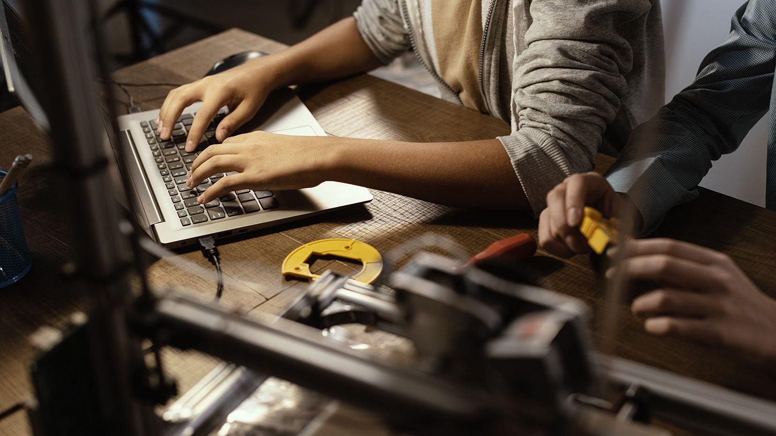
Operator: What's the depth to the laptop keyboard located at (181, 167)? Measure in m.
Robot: 1.37
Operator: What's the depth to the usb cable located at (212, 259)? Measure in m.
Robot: 1.18
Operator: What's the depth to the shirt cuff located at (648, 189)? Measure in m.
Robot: 1.22
